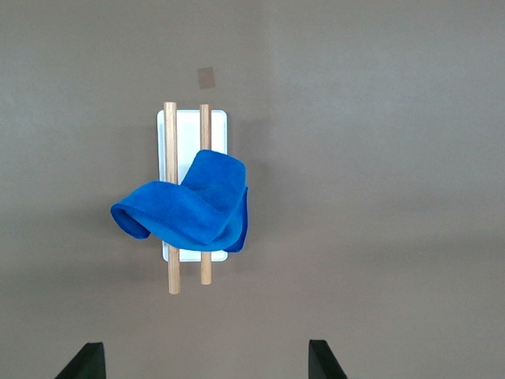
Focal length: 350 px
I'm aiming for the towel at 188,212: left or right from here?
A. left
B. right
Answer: A. left
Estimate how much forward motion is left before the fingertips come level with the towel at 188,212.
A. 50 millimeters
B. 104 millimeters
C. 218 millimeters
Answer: C. 218 millimeters
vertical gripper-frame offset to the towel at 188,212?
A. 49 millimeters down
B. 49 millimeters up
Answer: B. 49 millimeters up
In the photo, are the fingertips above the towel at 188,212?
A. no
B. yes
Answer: A. no
